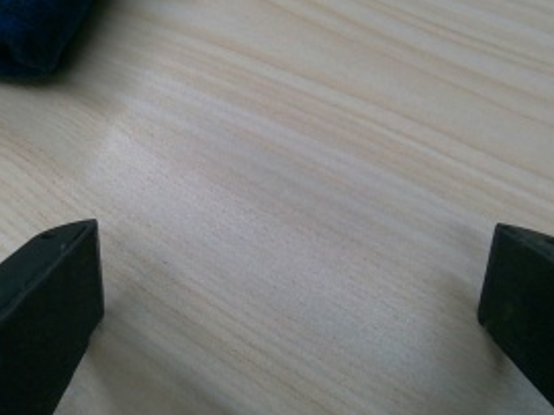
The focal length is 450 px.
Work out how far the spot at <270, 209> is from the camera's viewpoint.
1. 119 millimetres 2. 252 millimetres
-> 1
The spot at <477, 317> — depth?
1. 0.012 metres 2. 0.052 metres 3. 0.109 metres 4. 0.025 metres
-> 3
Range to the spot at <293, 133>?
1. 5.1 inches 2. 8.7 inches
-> 1
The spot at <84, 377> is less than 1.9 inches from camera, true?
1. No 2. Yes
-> 1
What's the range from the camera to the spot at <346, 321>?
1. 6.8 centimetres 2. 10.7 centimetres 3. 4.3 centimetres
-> 2
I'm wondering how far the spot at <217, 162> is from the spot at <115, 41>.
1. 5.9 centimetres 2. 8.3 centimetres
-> 1
